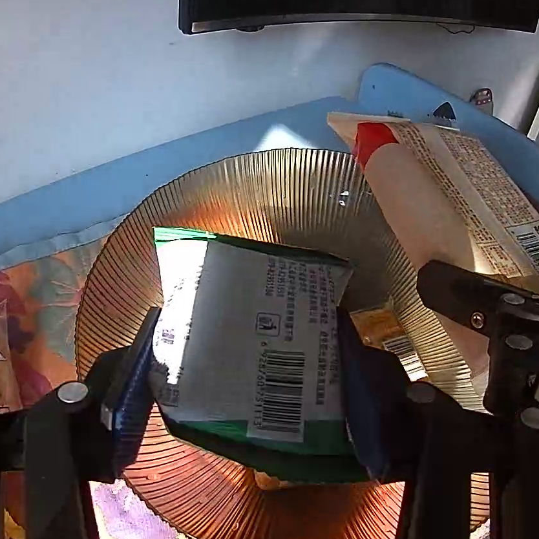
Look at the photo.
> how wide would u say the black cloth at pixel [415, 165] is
I can't spot any black cloth.
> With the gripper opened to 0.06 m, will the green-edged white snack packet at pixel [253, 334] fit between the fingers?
Yes
